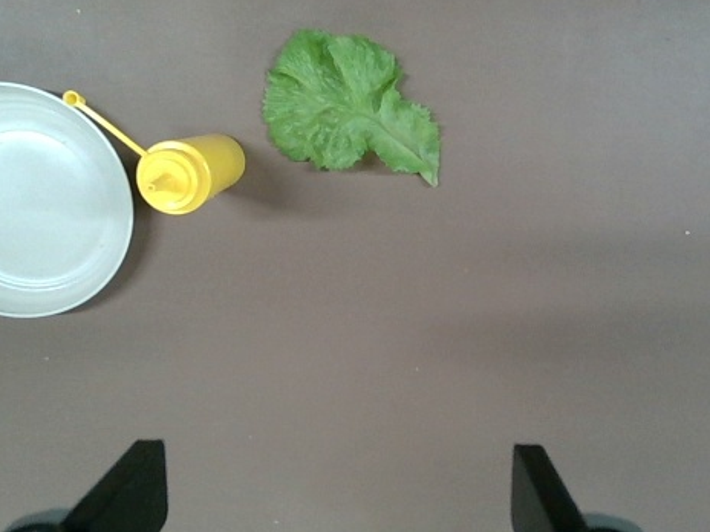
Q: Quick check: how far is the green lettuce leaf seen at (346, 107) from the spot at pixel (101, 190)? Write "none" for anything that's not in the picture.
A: About 22.2 cm.
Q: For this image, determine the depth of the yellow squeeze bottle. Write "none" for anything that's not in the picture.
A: About 37.3 cm.
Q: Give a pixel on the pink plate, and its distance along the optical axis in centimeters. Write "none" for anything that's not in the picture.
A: none
